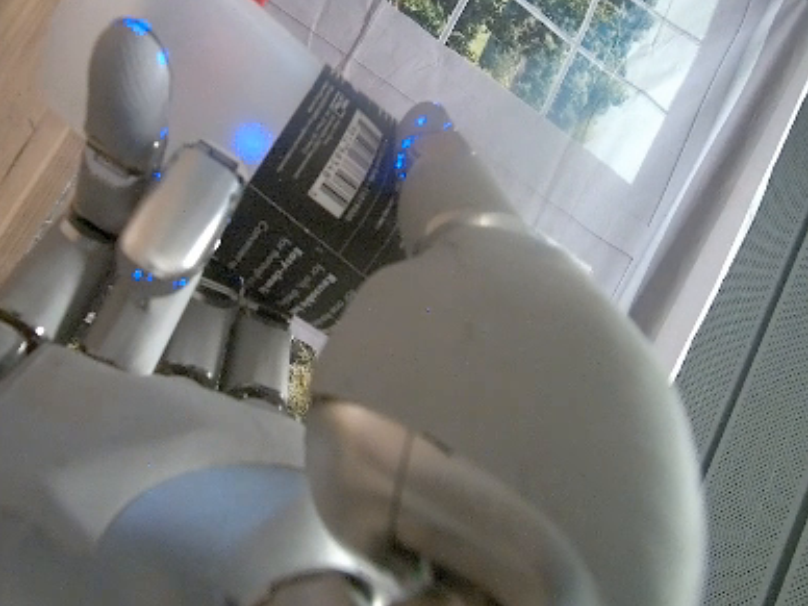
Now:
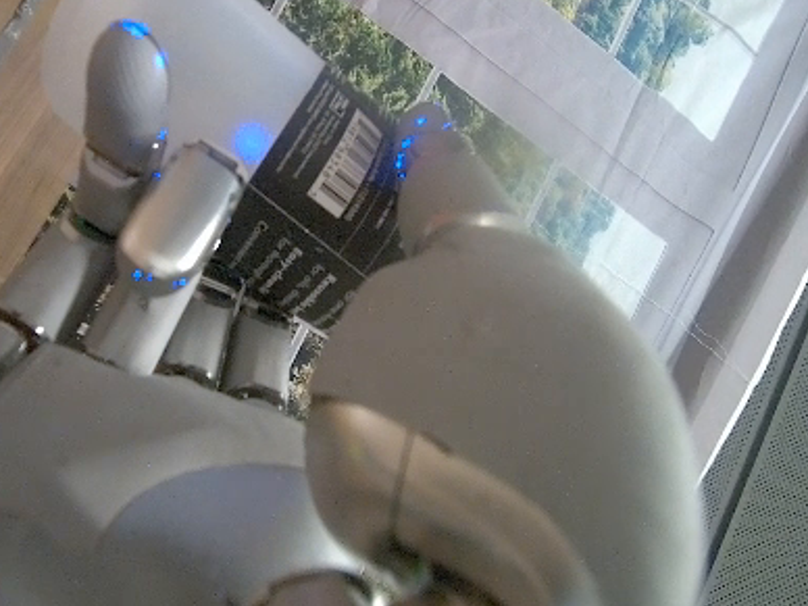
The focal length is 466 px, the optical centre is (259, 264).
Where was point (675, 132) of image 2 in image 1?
[598, 177]
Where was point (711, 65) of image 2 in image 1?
[628, 122]
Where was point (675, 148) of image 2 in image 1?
[598, 190]
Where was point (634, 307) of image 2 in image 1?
hidden
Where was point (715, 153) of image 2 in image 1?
[632, 194]
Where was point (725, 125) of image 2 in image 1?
[641, 171]
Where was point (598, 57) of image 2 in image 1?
[531, 117]
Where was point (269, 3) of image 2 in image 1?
hidden
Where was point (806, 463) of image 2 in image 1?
[754, 464]
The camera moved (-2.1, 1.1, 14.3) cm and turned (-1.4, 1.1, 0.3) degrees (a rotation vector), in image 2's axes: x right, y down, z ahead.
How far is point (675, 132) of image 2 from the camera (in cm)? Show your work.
Same point in image 1: (598, 177)
Lens distortion: small, but non-square pixels can throw off triangulation
Estimated depth ≈ 62.7 cm
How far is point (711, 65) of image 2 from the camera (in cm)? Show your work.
Same point in image 1: (628, 122)
Lens distortion: small, but non-square pixels can throw off triangulation
Estimated depth ≈ 63.5 cm
